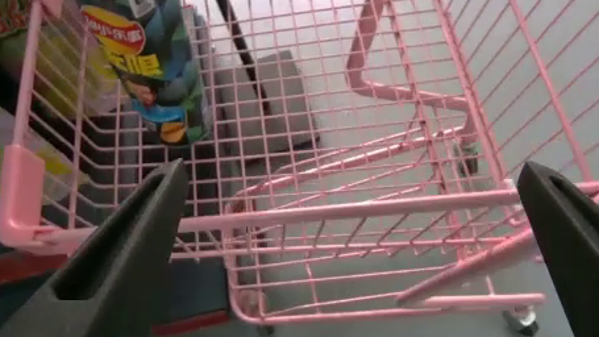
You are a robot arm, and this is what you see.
Locate a cart and estimate the distance from the camera (centimetres). Don't guess: give 'N/A' if it isn't shown. (19, 203), 30.8 cm
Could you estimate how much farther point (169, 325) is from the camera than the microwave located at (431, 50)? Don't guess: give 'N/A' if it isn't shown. N/A
Can the camera see the can right now? Yep.
